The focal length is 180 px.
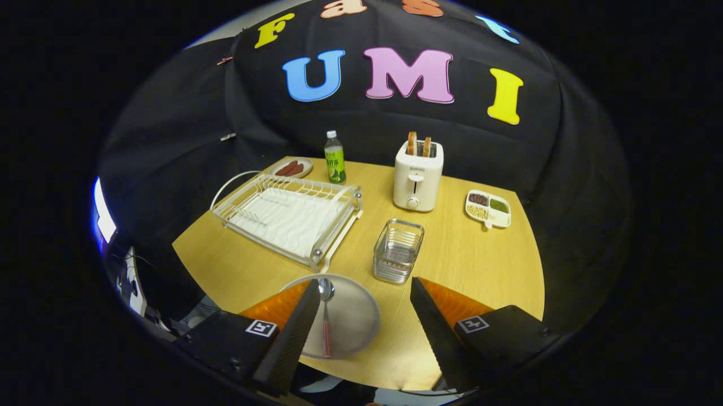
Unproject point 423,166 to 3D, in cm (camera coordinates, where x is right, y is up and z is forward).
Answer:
(13.3, 11.8, 40.5)

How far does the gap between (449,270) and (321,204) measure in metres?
0.38

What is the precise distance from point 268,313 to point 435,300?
0.11 meters

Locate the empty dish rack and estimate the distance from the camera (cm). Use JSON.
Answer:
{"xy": [288, 217], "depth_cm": 47.8}

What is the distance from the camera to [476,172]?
692 mm

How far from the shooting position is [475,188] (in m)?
0.57

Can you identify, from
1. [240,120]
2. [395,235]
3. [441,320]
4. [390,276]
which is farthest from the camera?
[240,120]

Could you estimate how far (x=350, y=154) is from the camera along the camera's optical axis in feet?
2.70

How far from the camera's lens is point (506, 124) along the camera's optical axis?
1.649 feet

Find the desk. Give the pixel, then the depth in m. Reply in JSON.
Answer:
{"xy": [474, 260], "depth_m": 0.335}

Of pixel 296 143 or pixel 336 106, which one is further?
pixel 296 143

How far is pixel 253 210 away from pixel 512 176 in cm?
104.4

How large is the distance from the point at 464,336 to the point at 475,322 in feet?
0.04

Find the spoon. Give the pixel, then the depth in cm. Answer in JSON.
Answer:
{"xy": [326, 316], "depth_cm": 25.8}

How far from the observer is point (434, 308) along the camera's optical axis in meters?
0.09

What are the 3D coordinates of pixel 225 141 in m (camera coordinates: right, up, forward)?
(-0.854, 0.474, 0.797)

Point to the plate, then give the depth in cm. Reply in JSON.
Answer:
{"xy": [353, 321], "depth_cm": 24.7}

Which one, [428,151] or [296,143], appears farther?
[296,143]

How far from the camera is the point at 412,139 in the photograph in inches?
17.88

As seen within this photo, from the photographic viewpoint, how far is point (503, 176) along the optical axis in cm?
65.5

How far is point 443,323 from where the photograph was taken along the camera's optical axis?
76 millimetres
